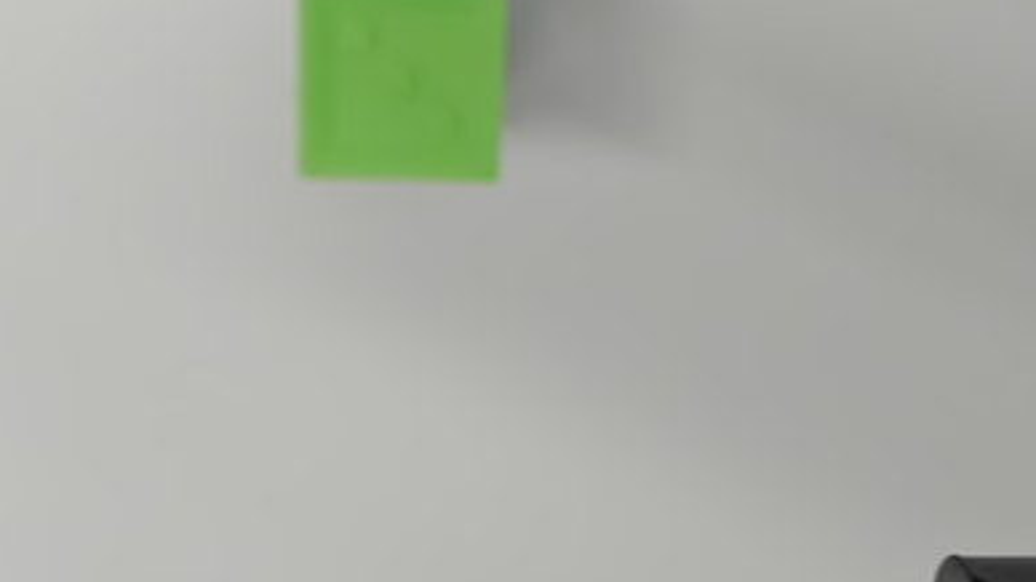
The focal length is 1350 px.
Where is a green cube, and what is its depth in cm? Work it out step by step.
Pixel: (404, 36)
Edges: (303, 68), (503, 68)
Apparent size = 503 - 303 = 200 px
Physical size: about 5.3 cm
Distance from the camera = focal length * physical size / apparent size = 1350 * 5.3 / 200 = 35.8 cm
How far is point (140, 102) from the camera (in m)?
0.46
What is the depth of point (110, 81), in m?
0.46
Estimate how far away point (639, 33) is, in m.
0.45
